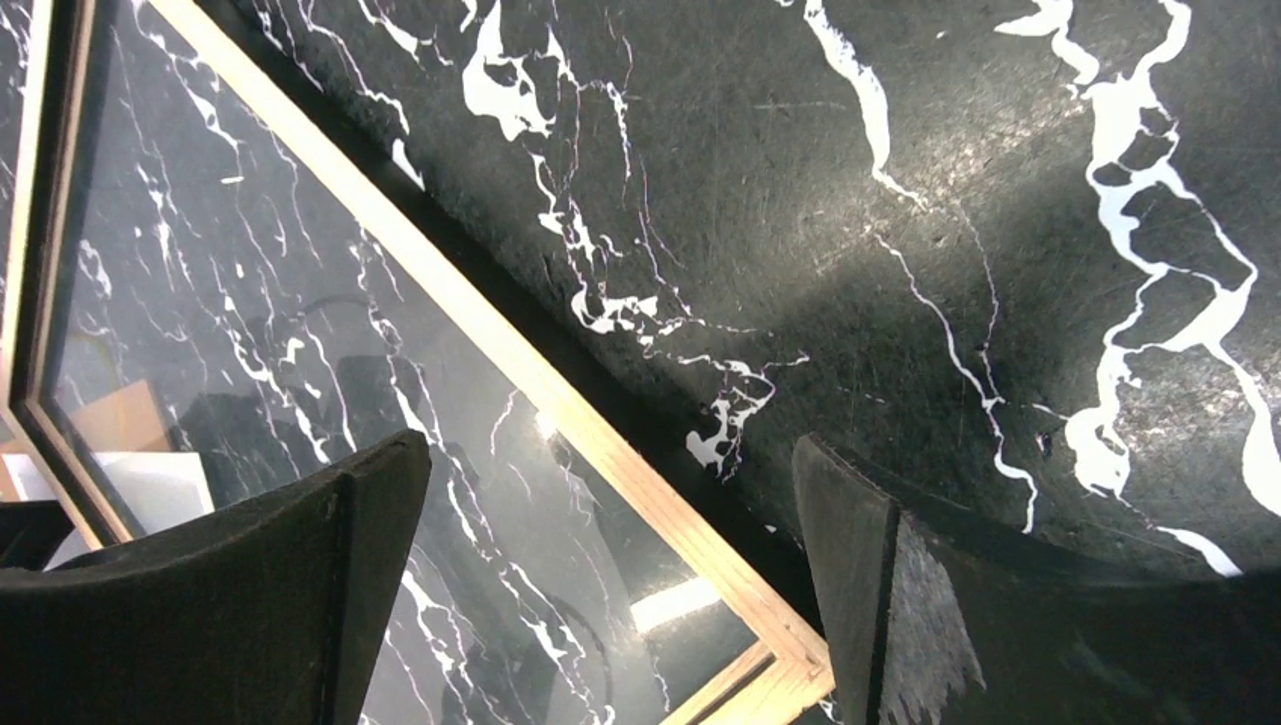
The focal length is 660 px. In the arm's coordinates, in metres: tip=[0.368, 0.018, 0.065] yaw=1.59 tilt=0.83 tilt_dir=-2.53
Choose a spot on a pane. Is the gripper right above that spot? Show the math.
Pane: pixel (256, 346)
Spot straight below the gripper: (706, 396)
Offset right in the picture ~ -0.230 m
Offset up in the picture ~ -0.006 m (measured parallel to the ground, though from here the point appears above the landing spot)
Picture right, in the arm's axes = (cos(yaw), sin(yaw)) = (cos(1.59), sin(1.59)) = (-0.019, 1.000)
Picture up, in the arm's axes = (-sin(yaw), cos(yaw)) = (-1.000, -0.019)
Move = offset right * picture right + offset up * picture up = -0.230 * (-0.019, 1.000) + (-0.006) * (-1.000, -0.019) = (0.010, -0.230) m
Goal = tip + move = (0.368, 0.018) + (0.010, -0.230) = (0.378, -0.212) m
Distance to move = sqrt(0.010**2 + (-0.230)**2) = 0.230 m
Lined up (within 0.02 m)? 0.230 >= 0.02, so no
